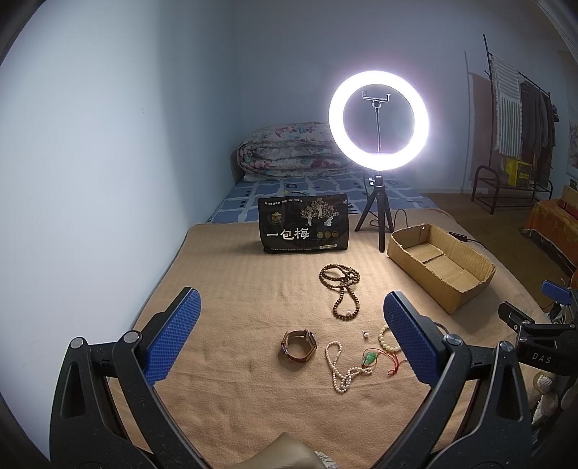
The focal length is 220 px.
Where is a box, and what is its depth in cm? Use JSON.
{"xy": [448, 269], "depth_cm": 45.4}
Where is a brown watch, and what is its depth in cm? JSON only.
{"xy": [307, 334], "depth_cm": 34.6}
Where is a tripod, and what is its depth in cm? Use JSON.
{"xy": [380, 194], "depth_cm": 57.1}
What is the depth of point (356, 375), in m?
0.280
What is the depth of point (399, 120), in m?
0.466
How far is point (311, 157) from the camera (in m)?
1.293
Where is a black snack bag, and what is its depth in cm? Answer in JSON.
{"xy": [293, 223], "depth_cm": 58.8}
